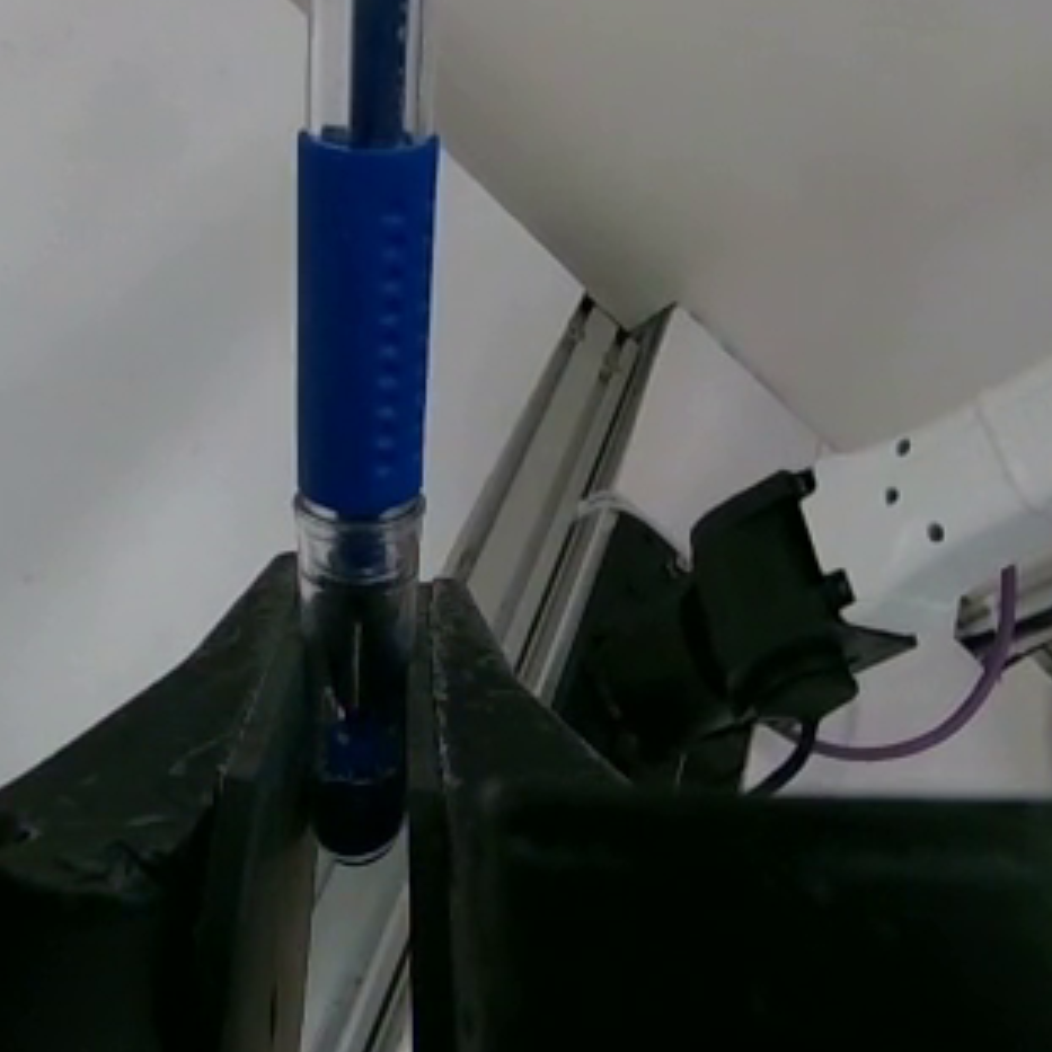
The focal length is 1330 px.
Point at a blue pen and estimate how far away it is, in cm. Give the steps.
Location: (370, 153)
Endpoints: (300, 239), (432, 242)
Span in pixels = sqrt((432 - 300)**2 + (242 - 239)**2) = 132 px
Physical span ~ 1.0 cm
Depth = focal length * physical span / span in pixels = 1330 * 1.0 / 132 = 10.1 cm
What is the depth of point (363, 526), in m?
0.112
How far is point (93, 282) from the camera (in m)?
0.549
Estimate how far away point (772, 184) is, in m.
0.765
